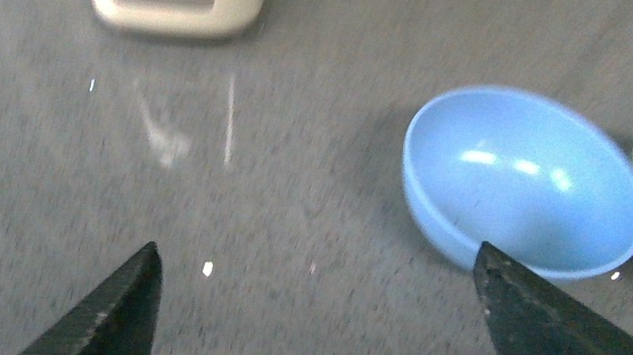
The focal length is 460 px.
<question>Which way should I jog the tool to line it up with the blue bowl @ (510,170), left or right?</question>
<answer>Right.</answer>
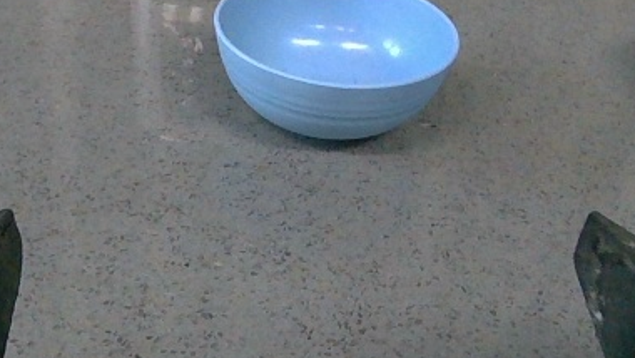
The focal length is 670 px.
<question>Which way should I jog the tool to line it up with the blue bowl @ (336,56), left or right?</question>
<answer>Right.</answer>
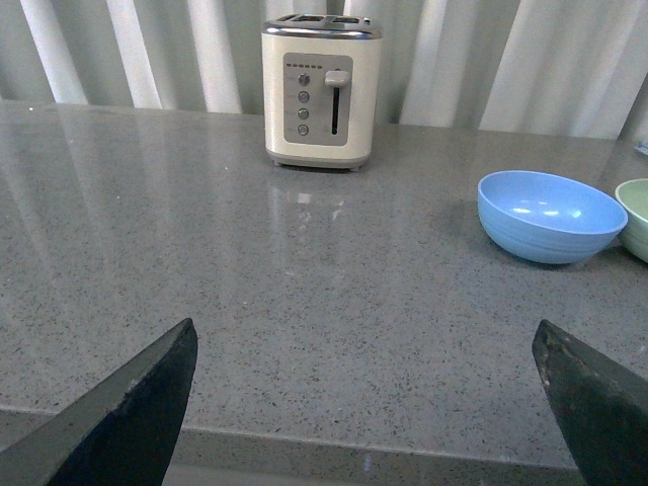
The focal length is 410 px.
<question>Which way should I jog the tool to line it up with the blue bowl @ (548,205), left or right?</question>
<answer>Right.</answer>
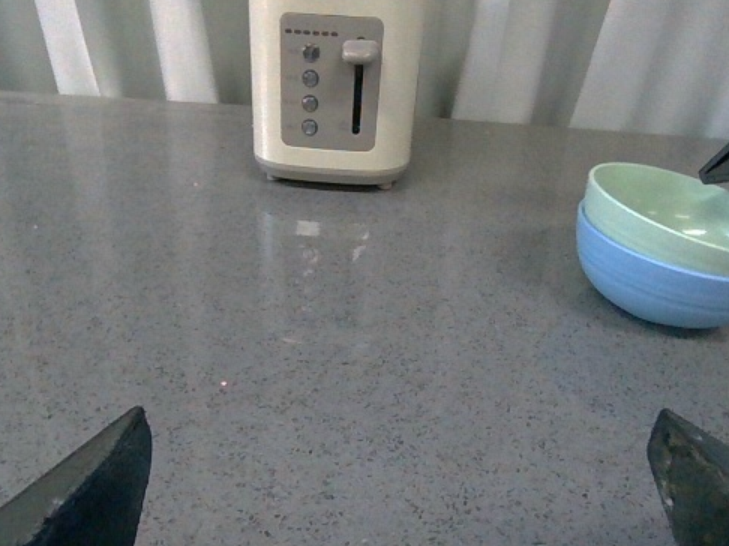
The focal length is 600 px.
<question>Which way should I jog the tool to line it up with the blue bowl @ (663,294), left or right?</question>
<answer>Right.</answer>
